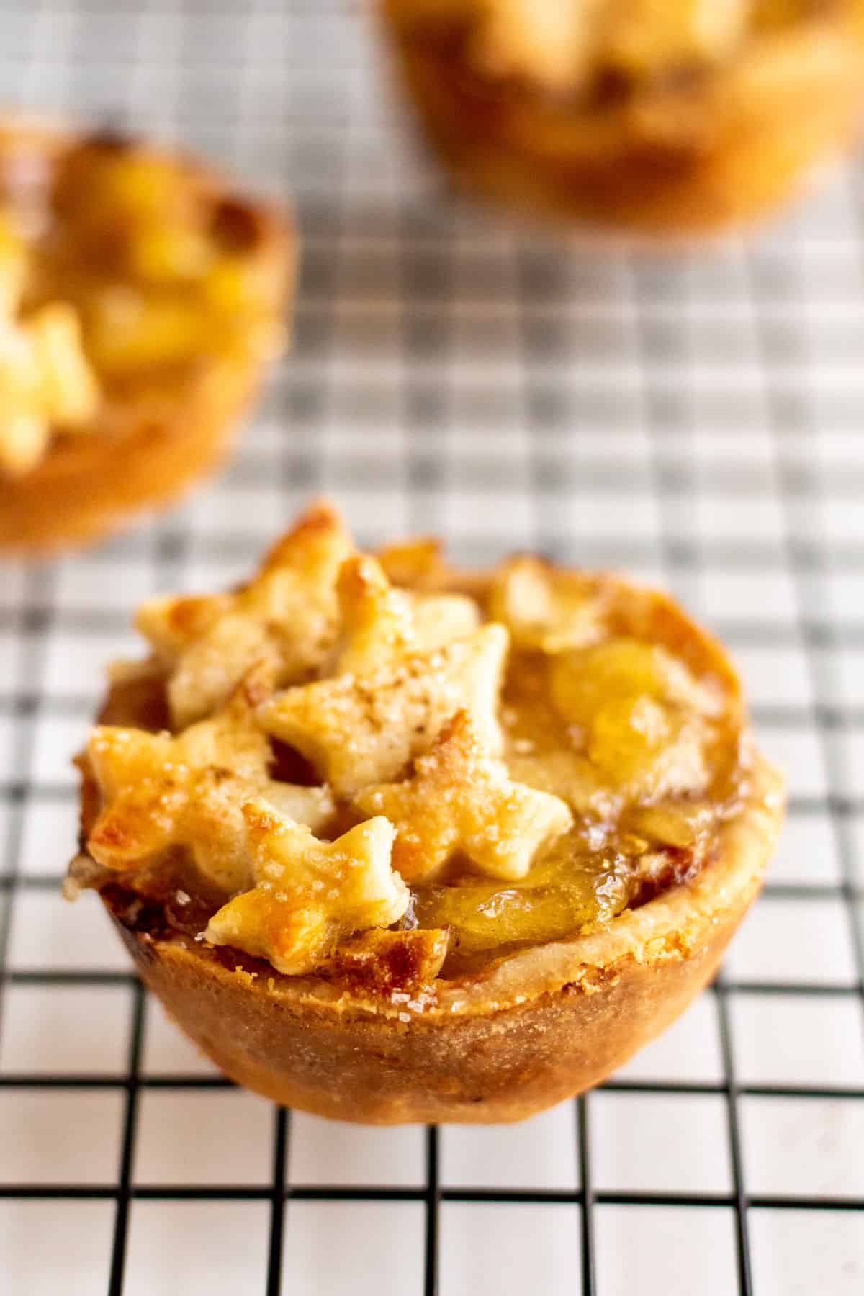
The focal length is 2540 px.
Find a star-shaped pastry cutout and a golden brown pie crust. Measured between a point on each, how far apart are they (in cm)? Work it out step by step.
Star-shaped pastry cutout: pixel (392, 711), depth ≈ 27.3 cm
Golden brown pie crust: pixel (460, 1017), depth ≈ 25.8 cm
Offset in the image plane ≈ 3.2 cm
Depth offset = 27.3 - 25.8 = 1.5 cm
Straight-line distance = √(offset in the image plane² + depth offset²) = √(3.2² + 1.5²) = 3.5 cm
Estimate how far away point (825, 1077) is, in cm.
31.1
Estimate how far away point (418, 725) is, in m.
0.27
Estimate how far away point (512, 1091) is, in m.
0.27
